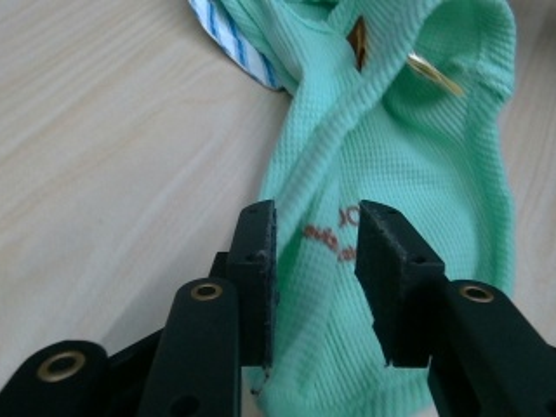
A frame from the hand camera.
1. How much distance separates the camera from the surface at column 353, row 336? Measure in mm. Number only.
122
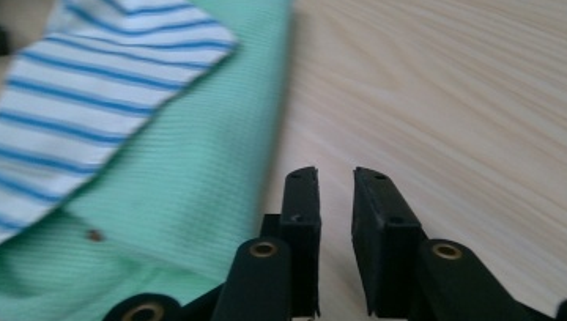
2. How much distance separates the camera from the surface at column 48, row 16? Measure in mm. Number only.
233
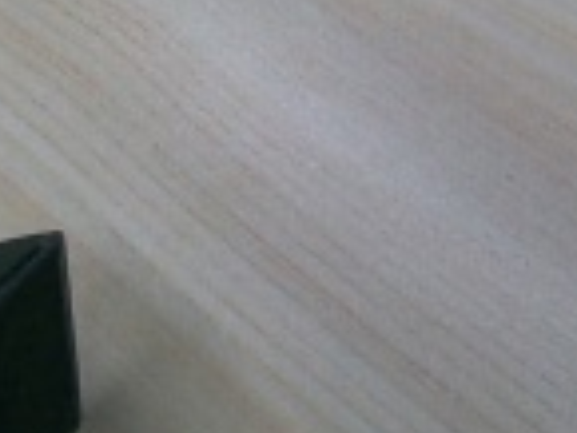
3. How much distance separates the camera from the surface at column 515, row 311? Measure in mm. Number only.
102
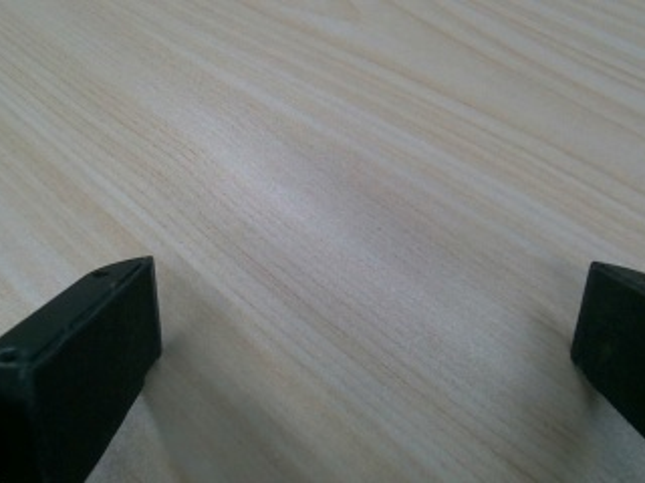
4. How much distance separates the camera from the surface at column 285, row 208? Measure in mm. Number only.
115
